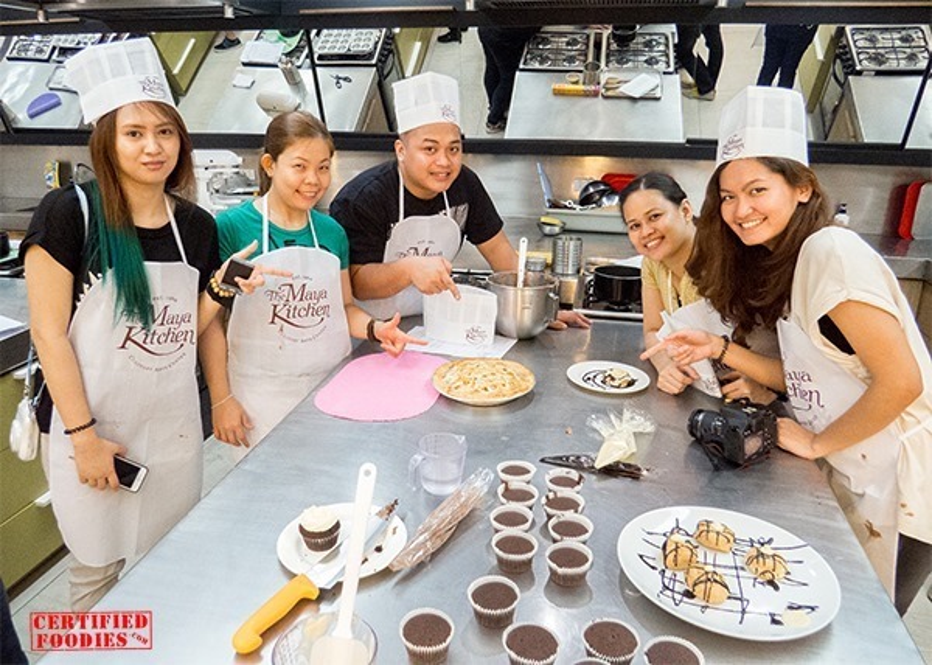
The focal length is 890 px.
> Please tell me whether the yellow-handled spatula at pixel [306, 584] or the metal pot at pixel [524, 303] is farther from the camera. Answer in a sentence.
Ranking the yellow-handled spatula at pixel [306, 584] and the metal pot at pixel [524, 303] by depth, the farther comes out as the metal pot.
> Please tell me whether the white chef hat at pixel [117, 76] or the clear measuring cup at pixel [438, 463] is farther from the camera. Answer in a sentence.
Ranking the white chef hat at pixel [117, 76] and the clear measuring cup at pixel [438, 463] by depth, the farther comes out as the white chef hat.
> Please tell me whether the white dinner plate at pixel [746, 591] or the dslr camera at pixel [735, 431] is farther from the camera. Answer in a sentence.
Ranking the white dinner plate at pixel [746, 591] and the dslr camera at pixel [735, 431] by depth, the farther comes out as the dslr camera.
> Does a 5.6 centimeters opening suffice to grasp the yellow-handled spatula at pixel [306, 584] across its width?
yes
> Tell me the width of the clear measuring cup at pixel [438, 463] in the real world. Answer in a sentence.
Side to side, the width of the clear measuring cup at pixel [438, 463] is about 10.2 centimeters.
